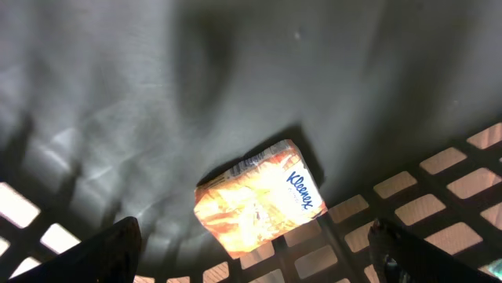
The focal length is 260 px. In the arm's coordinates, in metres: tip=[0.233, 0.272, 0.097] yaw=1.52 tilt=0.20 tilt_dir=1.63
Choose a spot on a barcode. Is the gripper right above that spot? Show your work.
Barcode: pixel (252, 161)
Going straight down, the gripper lands at: (228, 142)
Gap right in the picture ≈ 0.013 m
Gap up in the picture ≈ -0.009 m
Picture right, in the arm's axes = (cos(yaw), sin(yaw)) = (cos(1.52), sin(1.52)) = (0.051, 0.999)
Picture up, in the arm's axes = (-sin(yaw), cos(yaw)) = (-0.999, 0.051)
Move = gap right * picture right + gap up * picture up = 0.013 * (0.051, 0.999) + (-0.009) * (-0.999, 0.051) = (0.010, 0.013) m
New position = tip + move = (0.233, 0.272) + (0.010, 0.013) = (0.243, 0.285) m
Distance to move = sqrt(0.010^2 + 0.013^2) = 0.016 m
Lined up (within 0.02 m)? 0.016 < 0.02, so yes
